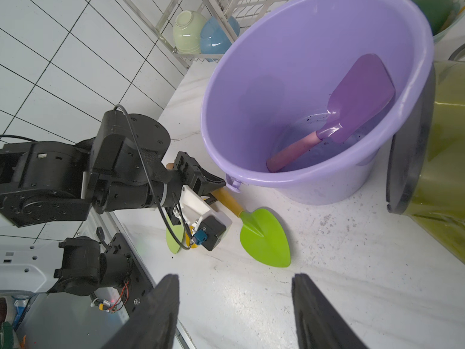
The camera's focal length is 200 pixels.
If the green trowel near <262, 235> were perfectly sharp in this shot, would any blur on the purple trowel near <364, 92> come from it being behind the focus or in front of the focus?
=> in front of the focus
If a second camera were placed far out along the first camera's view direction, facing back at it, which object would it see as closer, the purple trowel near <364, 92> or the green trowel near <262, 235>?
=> the green trowel
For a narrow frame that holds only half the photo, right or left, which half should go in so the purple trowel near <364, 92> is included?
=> right
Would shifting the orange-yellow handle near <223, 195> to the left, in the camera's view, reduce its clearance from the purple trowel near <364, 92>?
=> no
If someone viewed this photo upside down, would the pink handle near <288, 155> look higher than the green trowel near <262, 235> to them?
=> no
